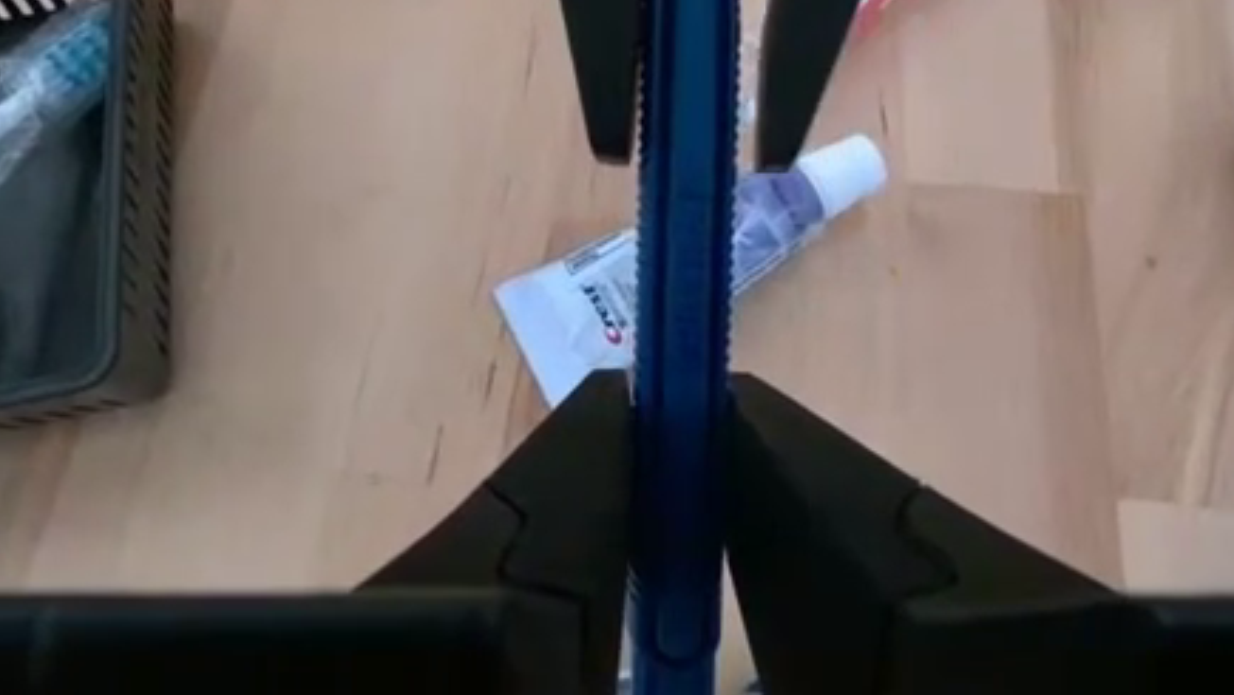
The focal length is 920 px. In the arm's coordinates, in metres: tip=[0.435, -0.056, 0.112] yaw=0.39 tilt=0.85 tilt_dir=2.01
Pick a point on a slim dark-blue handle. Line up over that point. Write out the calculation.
Slim dark-blue handle: at (690, 80)
Going straight down, the gripper lands at: (677, 420)
Gap right in the image ≈ 0.001 m
Gap up in the image ≈ 0.024 m
Image right, in the arm's axes = (cos(yaw), sin(yaw)) = (cos(0.39), sin(0.39)) = (0.925, 0.380)
Image up, in the arm's axes = (-sin(yaw), cos(yaw)) = (-0.380, 0.925)
Move = gap right × image right + gap up × image up = 0.001 × (0.925, 0.380) + 0.024 × (-0.380, 0.925) = (-0.008, 0.023) m
Goal = tip + move = (0.435, -0.056) + (-0.008, 0.023) = (0.427, -0.033) m
Distance to move = √((-0.008)² + 0.023²) = 0.024 m
Already lined up (within 0.02 m)? 0.024 ≥ 0.02, so no
